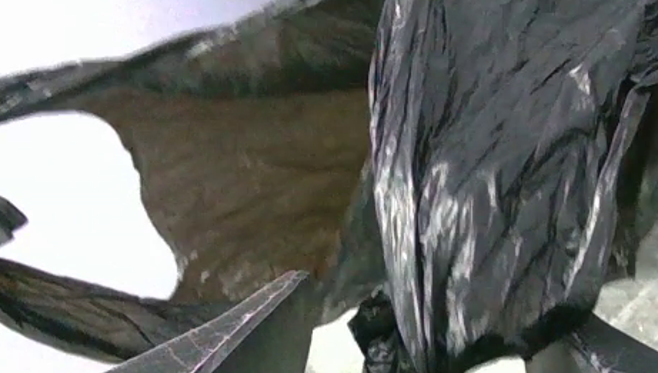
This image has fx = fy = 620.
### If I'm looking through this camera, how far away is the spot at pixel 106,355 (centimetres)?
Roughly 28.1 centimetres from the viewpoint.

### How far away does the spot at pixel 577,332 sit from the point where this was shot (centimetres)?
It's about 9.6 centimetres away.

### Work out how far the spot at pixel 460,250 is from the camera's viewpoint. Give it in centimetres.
Roughly 10.2 centimetres from the viewpoint.

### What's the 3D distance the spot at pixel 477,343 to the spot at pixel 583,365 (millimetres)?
Looks like 20 millimetres.

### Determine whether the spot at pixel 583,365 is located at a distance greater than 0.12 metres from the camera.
No.

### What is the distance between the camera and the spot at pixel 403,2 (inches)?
Looks like 5.3 inches.

